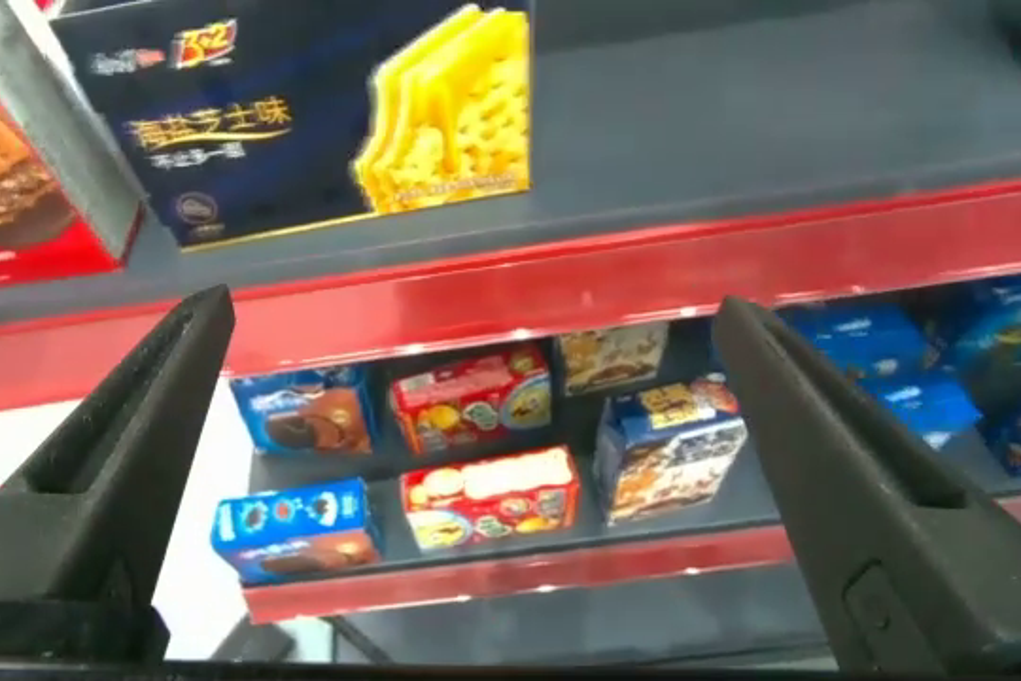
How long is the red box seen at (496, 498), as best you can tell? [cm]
15.0

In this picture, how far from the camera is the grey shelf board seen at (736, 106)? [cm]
29.3

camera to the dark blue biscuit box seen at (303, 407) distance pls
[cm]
57.8

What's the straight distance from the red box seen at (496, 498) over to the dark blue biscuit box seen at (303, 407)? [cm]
19.3

